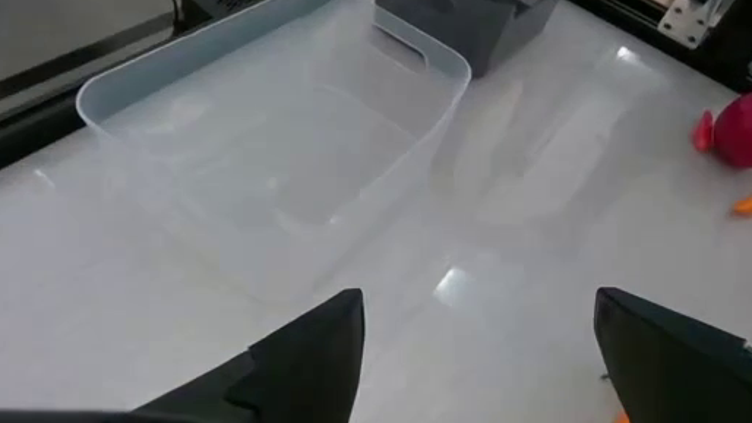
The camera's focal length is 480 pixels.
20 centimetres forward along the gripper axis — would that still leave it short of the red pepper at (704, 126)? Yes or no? yes
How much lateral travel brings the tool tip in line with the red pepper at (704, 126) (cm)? Roughly 24.9 centimetres to the right.
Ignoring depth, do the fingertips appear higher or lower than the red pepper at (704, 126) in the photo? In the photo, the fingertips appear lower than the red pepper at (704, 126).
